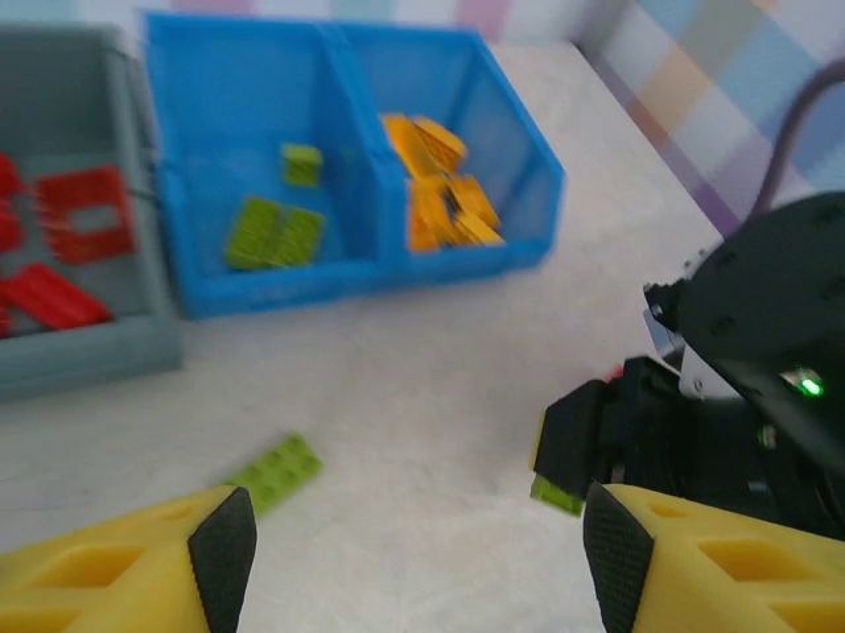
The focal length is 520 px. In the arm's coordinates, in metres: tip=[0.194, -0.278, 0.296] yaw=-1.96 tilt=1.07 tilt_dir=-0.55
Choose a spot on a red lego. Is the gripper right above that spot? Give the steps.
Red lego: pixel (62, 194)
Where the gripper would land: (291, 622)
Offset right in the picture ≈ -0.218 m
Offset up in the picture ≈ 0.289 m
Picture right, in the arm's axes = (cos(yaw), sin(yaw)) = (cos(-1.96), sin(-1.96)) = (-0.379, -0.925)
Picture up, in the arm's axes = (-sin(yaw), cos(yaw)) = (0.925, -0.379)
Move = offset right × picture right + offset up × picture up = -0.218 × (-0.379, -0.925) + 0.289 × (0.925, -0.379) = (0.350, 0.092) m
Target = tip + move = (0.194, -0.278) + (0.350, 0.092) = (0.544, -0.186) m
Distance to move = √(0.350² + 0.092²) = 0.362 m
Lined up (within 0.02 m)? 0.362 ≥ 0.02, so no
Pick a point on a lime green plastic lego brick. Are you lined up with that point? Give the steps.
Lime green plastic lego brick: pixel (288, 464)
Where the gripper would land: (291, 622)
Offset right in the picture ≈ -0.014 m
Offset up in the picture ≈ 0.090 m
Picture right, in the arm's axes = (cos(yaw), sin(yaw)) = (cos(-1.96), sin(-1.96)) = (-0.379, -0.925)
Picture up, in the arm's axes = (-sin(yaw), cos(yaw)) = (0.925, -0.379)
Move = offset right × picture right + offset up × picture up = -0.014 × (-0.379, -0.925) + 0.090 × (0.925, -0.379) = (0.089, -0.021) m
Target = tip + move = (0.194, -0.278) + (0.089, -0.021) = (0.283, -0.299) m
Distance to move = √(0.089² + (-0.021)²) = 0.091 m
Lined up (within 0.02 m)? 0.091 ≥ 0.02, so no
